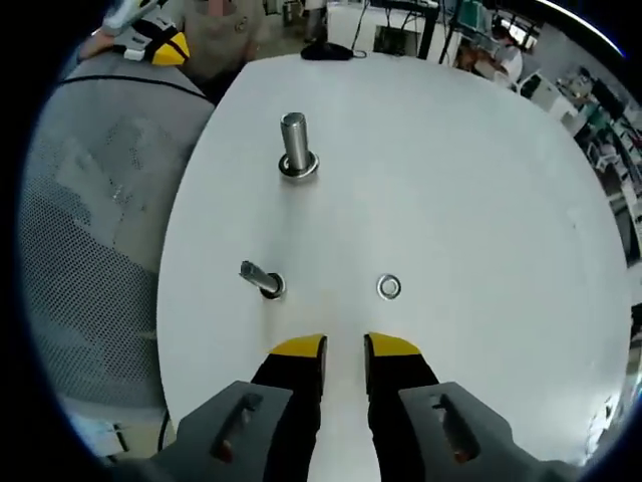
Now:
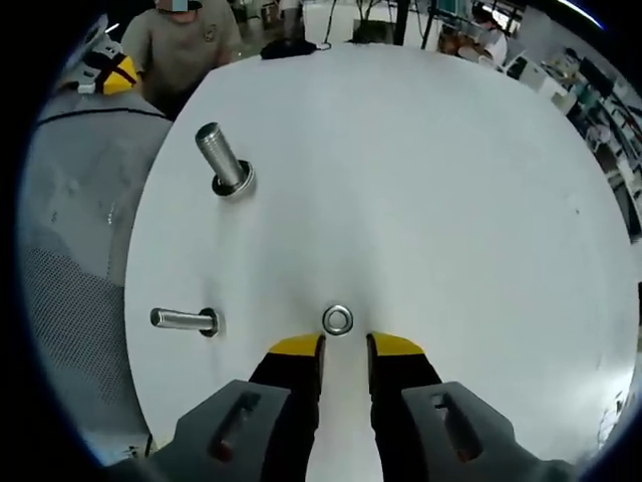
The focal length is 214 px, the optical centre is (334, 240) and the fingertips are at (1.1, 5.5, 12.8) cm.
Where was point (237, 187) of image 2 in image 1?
[303, 171]
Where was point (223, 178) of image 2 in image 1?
[293, 162]
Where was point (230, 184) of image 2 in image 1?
[298, 168]
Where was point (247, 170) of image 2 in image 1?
[312, 158]
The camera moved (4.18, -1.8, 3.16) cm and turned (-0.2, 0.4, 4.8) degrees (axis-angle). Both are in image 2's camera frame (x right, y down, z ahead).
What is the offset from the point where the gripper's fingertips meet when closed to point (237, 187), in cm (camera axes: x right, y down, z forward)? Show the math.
In image 1: (303, 171)
Lens distortion: too large to triangulate
Depth by eye ≈ 14.9 cm
Right of the camera ≈ -7.5 cm
Down from the camera ≈ -4.1 cm
From the fingertips = (right, down, depth) - fingertips = (-7.5, -4.1, 14.9) - (1.1, 5.5, 12.8) = (-8.6, -9.6, 2.1) cm
If I closed now, would that point be between the fingertips? no
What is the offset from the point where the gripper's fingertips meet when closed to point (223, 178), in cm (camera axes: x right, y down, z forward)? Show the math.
In image 1: (293, 162)
Lens distortion: too large to triangulate
Depth by eye ≈ 14.3 cm
Right of the camera ≈ -8.5 cm
Down from the camera ≈ -4.8 cm
From the fingertips = (right, down, depth) - fingertips = (-8.5, -4.8, 14.3) - (1.1, 5.5, 12.8) = (-9.6, -10.3, 1.5) cm
If I closed now, would that point be between the fingertips? no
